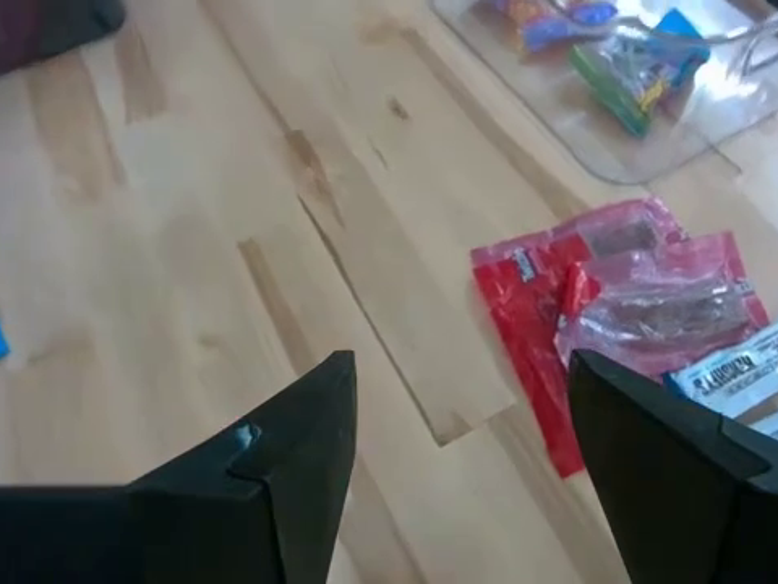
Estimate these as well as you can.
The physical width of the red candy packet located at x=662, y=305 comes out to 2.5 in.
